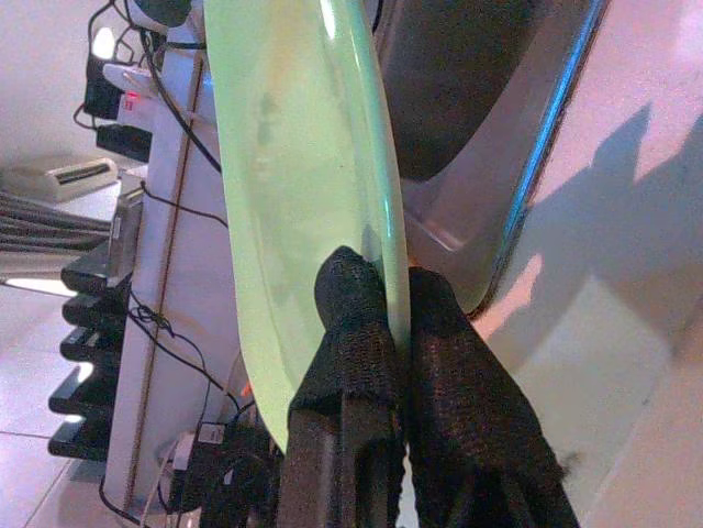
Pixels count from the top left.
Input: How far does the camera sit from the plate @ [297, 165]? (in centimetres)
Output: Close to 17.2 cm.
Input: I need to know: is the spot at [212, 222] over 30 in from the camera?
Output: No.
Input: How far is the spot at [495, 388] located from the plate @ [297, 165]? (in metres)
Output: They're about 0.129 m apart.
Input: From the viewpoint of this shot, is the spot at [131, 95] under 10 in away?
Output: No.
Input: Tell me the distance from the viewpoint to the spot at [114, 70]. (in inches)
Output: Around 21.5 in.
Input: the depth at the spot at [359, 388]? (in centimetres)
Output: Somewhere near 6.3 cm.
